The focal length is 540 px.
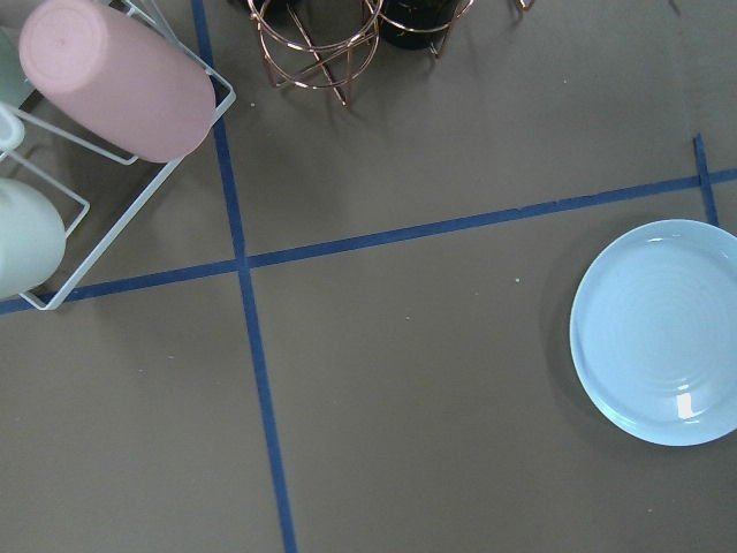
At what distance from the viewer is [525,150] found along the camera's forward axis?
0.456 metres

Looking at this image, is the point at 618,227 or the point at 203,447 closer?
the point at 203,447

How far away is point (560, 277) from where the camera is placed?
0.455 meters

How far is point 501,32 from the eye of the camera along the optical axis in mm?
458

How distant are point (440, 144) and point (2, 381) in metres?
0.402

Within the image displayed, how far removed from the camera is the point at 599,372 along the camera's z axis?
1.478 feet

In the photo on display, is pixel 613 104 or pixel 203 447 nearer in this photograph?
pixel 203 447

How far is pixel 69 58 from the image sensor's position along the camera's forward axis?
0.933 ft

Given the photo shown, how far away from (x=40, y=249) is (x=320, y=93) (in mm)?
242

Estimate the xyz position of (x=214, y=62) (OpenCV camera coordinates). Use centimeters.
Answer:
(-12.7, -17.9, 44.2)

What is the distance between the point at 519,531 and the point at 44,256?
1.355ft

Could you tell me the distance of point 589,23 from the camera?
0.464 meters

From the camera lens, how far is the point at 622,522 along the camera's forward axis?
45.1 cm

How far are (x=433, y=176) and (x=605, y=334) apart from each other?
0.197 meters

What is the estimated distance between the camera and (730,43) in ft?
1.547

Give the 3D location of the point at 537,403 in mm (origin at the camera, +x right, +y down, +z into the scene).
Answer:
(141, 104, 450)

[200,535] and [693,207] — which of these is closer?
[200,535]

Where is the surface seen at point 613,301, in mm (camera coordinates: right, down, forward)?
(207, 18, 454)

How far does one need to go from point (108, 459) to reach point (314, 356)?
0.596ft

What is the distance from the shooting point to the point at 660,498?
454mm

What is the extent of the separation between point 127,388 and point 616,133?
46.1 cm
